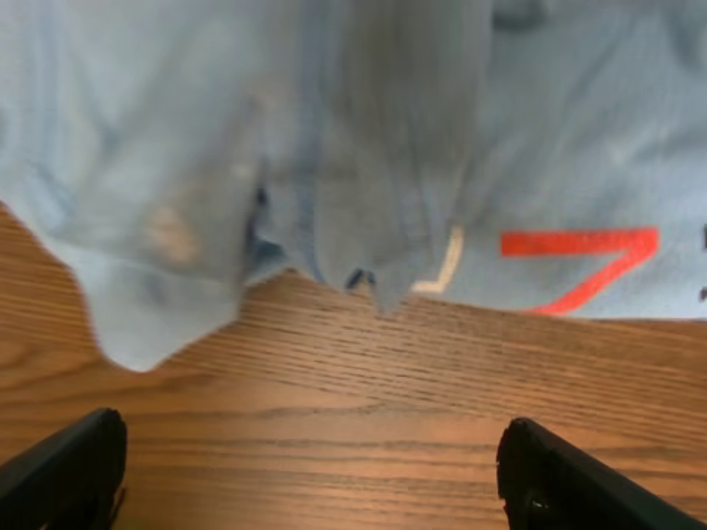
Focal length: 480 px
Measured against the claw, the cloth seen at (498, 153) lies right.
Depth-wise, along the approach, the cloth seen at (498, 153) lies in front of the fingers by 2.9 inches.
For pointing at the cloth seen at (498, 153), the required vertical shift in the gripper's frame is up.
